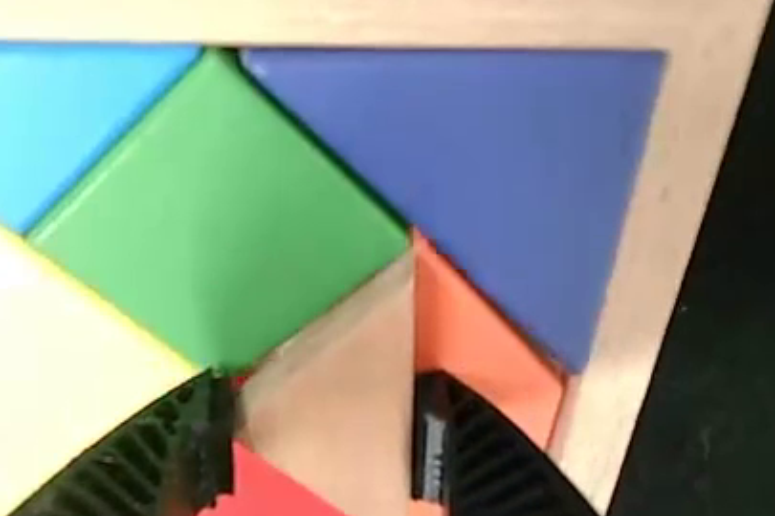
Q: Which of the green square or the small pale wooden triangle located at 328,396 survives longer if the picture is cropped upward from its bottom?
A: the green square
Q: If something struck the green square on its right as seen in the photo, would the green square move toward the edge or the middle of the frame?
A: the edge
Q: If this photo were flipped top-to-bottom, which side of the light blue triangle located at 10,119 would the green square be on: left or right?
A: right
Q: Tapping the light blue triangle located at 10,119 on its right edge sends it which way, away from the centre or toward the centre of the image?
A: away from the centre
